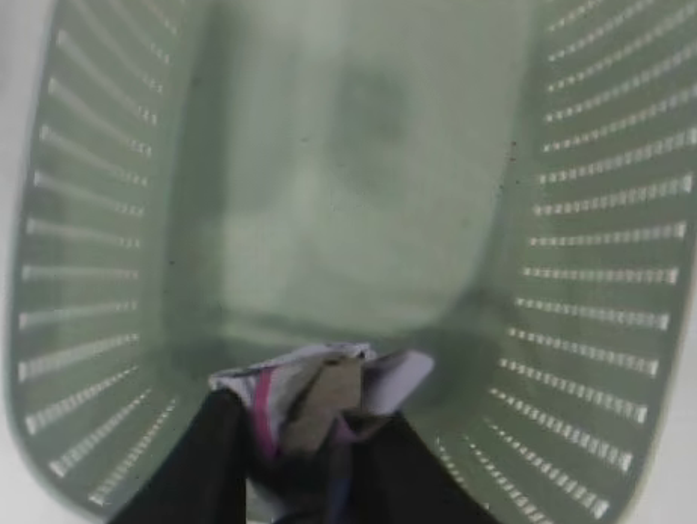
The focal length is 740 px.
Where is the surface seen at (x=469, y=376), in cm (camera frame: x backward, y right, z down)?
(-26.1, 4.2, 4.0)

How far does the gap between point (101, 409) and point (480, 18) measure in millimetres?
185

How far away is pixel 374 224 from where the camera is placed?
26.1cm

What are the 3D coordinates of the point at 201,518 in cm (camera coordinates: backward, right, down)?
(-8.1, -1.6, 2.8)

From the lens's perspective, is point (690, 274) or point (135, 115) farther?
point (135, 115)

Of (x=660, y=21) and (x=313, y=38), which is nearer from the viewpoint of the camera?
(x=660, y=21)

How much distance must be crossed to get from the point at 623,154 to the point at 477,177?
0.06 meters

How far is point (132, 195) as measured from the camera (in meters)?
0.24

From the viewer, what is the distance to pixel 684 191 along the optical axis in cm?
18.5

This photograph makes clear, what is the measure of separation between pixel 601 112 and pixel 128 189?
0.490 feet

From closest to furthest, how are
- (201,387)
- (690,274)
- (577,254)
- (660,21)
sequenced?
(690,274) → (660,21) → (577,254) → (201,387)

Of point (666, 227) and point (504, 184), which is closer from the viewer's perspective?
point (666, 227)

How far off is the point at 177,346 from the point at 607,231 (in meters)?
0.14

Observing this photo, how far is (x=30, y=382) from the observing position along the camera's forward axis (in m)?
0.17

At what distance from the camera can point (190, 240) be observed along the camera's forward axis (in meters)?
0.25

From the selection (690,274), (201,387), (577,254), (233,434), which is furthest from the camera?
(201,387)

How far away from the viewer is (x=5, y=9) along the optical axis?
25.6 centimetres

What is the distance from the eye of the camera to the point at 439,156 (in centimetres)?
26.4

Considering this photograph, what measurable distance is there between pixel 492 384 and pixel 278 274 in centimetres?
8.2

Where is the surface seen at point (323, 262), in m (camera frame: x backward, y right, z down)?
(-0.259, -0.009, 0.000)

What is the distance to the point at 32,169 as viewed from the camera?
0.549 ft

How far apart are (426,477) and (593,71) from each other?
0.608 feet

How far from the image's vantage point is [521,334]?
9.80 inches
